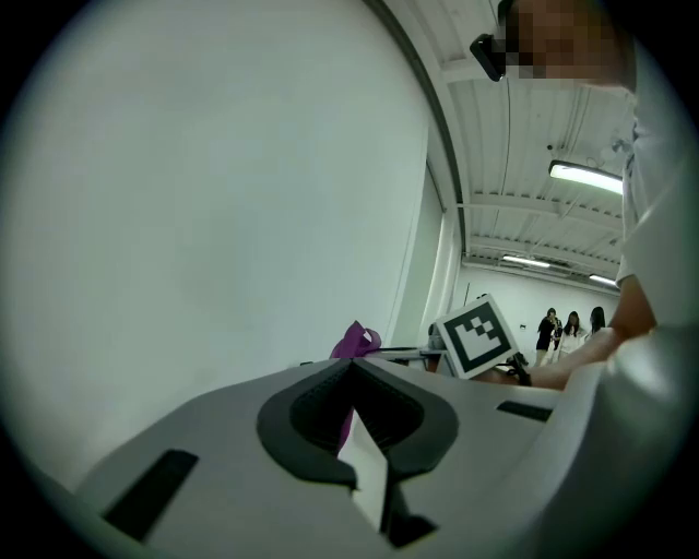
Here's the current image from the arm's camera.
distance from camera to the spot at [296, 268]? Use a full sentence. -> Seen from the camera, the spot at [296, 268] lies at a depth of 0.360 metres.
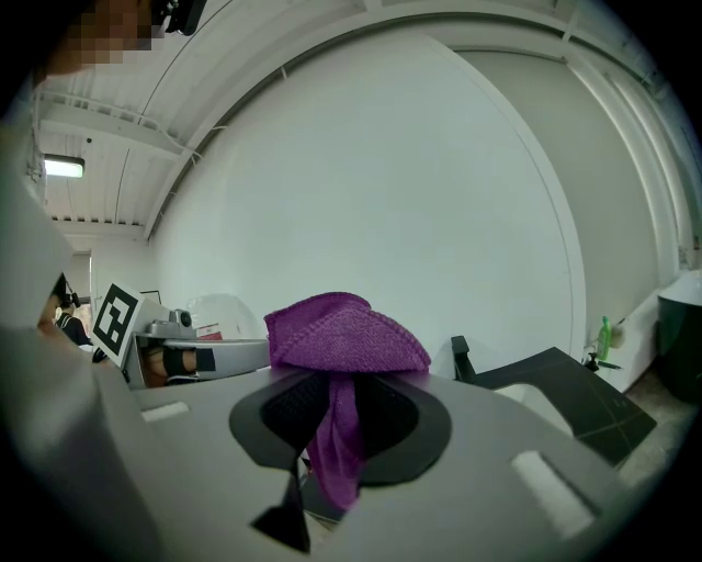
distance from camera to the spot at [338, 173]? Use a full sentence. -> Seen from the camera, the spot at [338, 173] lies at a depth of 0.624 metres.
